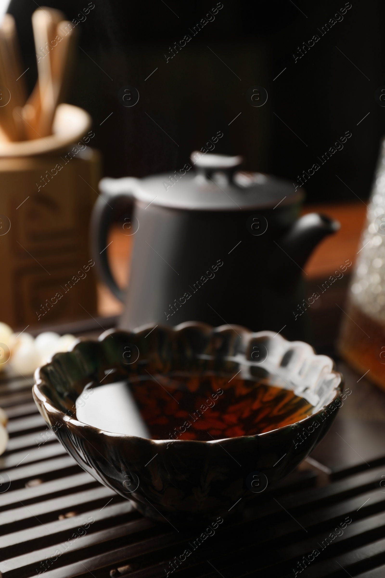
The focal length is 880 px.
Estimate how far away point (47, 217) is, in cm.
56.9
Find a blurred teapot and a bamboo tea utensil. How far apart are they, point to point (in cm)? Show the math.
Blurred teapot: at (210, 246), depth ≈ 41.1 cm
Bamboo tea utensil: at (44, 66), depth ≈ 57.2 cm
Gap across the image ≈ 16.2 cm
Depth gap = 57.2 - 41.1 = 16.1 cm
Distance = √(gap across the image² + depth gap²) = √(16.2² + 16.1²) = 22.8 cm
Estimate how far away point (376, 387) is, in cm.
42.1
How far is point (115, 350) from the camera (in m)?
0.37
